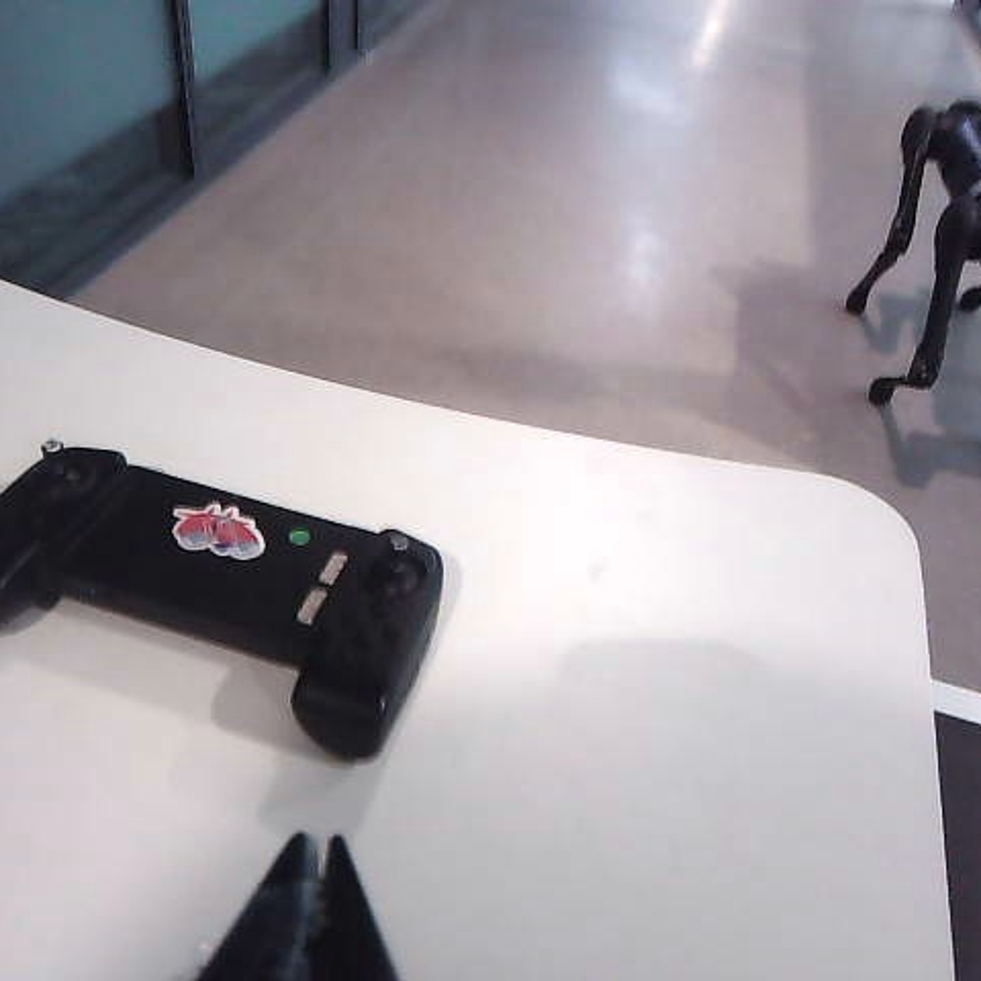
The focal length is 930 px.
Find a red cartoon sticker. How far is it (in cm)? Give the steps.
Pixel: (219, 530)
Edges: (176, 521), (263, 537)
Size in the image = √((263 − 176)² + (537 − 521)²) = 88 px
True size ≈ 4.3 cm
Distance = focal length × true size / size in the image = 930 × 4.3 / 88 = 45.4 cm
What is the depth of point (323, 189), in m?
2.447
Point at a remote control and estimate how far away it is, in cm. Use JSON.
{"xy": [323, 597], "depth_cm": 42.1}
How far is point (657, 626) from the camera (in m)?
0.458
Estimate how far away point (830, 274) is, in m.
2.240
